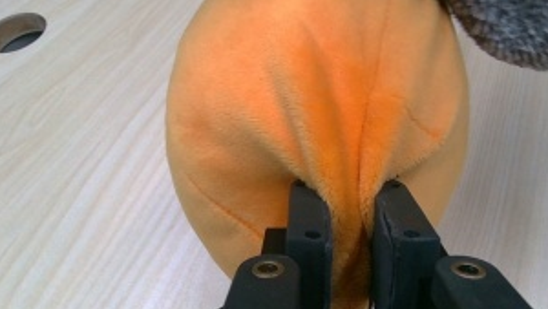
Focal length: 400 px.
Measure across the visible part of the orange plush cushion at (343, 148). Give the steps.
Actual size ~ 7.9 cm
Opposite edges: (168, 148), (464, 148)
Size in the image = 464 - 168 = 296 px
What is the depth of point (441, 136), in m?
0.10
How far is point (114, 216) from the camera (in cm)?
22.3
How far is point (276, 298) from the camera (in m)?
0.06
